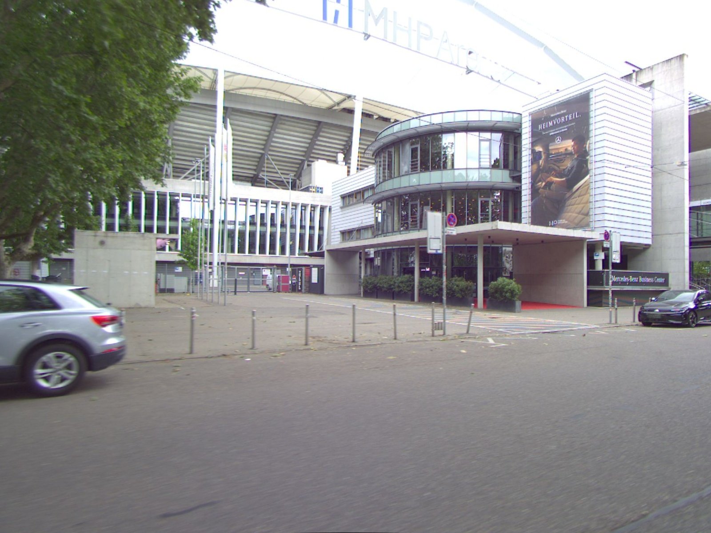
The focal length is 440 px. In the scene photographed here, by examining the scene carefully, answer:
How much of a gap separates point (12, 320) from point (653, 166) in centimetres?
3888

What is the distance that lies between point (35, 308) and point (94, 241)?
645 inches

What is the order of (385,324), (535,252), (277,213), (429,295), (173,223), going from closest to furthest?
(385,324) < (429,295) < (535,252) < (173,223) < (277,213)

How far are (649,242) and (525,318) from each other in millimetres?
21603

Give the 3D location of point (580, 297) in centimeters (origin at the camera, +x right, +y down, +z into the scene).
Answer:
(1457, 192, 2846)

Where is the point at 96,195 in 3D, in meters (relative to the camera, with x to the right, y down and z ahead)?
(-12.96, -3.43, 21.82)

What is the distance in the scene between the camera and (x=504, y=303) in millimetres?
23830

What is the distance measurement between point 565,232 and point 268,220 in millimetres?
45870

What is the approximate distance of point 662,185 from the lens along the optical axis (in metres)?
32.8

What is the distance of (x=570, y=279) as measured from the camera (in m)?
29.0

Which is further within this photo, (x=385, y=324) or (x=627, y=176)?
(x=627, y=176)

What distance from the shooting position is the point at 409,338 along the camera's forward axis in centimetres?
1218

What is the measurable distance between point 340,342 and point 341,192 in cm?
4822

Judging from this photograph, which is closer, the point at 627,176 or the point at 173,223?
the point at 627,176

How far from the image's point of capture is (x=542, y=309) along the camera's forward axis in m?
23.2

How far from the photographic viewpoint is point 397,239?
32.0m

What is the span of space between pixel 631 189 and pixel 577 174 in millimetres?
4030

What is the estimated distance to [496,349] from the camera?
9915mm

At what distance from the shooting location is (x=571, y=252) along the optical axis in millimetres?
28943

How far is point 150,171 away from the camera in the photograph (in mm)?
24281

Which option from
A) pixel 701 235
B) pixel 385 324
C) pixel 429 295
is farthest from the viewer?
pixel 701 235

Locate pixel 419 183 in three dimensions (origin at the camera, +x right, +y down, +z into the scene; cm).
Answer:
(507, -636, 3499)

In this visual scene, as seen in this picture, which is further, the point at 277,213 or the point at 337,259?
the point at 277,213
